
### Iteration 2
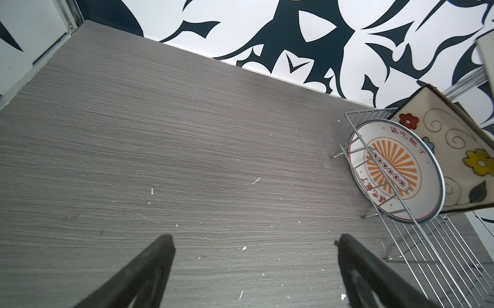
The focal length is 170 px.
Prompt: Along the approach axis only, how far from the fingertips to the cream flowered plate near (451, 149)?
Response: 220 mm

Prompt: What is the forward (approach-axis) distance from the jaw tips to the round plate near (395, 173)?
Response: 222 mm


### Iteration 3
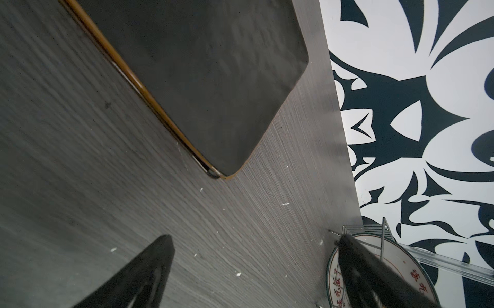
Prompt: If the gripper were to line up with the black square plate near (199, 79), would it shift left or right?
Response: left

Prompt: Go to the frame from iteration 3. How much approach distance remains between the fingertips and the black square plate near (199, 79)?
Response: 66 mm

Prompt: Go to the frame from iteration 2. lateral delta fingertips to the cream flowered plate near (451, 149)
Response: right: 376 mm


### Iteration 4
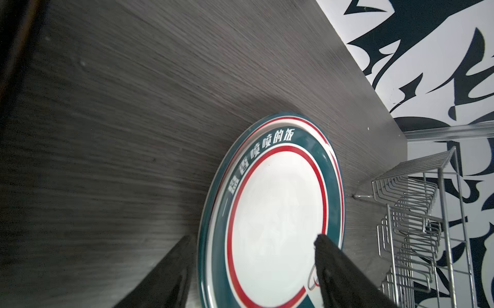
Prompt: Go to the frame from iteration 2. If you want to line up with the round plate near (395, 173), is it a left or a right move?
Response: right

